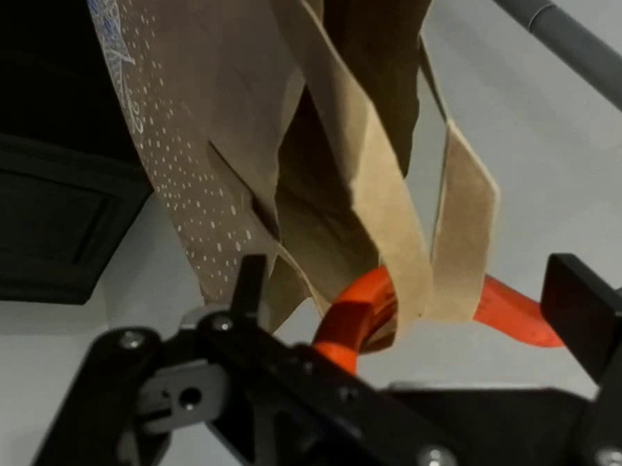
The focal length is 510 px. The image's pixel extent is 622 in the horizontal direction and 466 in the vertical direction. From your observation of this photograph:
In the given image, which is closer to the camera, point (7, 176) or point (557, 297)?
point (557, 297)

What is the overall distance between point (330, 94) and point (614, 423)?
0.301ft

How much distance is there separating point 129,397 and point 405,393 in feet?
0.167

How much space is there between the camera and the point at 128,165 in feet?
3.382

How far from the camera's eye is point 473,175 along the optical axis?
0.152m

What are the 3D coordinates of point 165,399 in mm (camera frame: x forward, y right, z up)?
(114, -32, -37)

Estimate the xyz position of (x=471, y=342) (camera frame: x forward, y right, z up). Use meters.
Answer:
(0.603, 0.190, -0.130)

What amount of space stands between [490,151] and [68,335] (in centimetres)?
113.8

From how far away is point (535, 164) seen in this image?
555 mm

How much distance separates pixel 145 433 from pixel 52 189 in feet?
3.358

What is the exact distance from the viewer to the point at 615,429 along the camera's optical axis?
2.94 inches

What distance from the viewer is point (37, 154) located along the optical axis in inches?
36.99

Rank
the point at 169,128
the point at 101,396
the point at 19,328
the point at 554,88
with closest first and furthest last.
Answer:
the point at 101,396
the point at 169,128
the point at 554,88
the point at 19,328

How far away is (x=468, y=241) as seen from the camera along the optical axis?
0.531 ft

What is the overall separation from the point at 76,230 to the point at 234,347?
43.98 inches

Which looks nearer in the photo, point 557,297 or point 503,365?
point 557,297

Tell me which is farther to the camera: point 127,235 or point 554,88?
point 127,235

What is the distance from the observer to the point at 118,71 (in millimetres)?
363

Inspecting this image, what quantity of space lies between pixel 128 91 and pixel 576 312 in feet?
1.043

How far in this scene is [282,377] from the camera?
3.55 inches

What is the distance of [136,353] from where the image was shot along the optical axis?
10.4 cm

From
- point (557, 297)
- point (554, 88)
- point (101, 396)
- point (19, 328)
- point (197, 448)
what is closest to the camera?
point (101, 396)

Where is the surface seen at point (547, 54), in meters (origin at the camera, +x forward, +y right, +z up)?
(0.558, 0.261, 0.197)
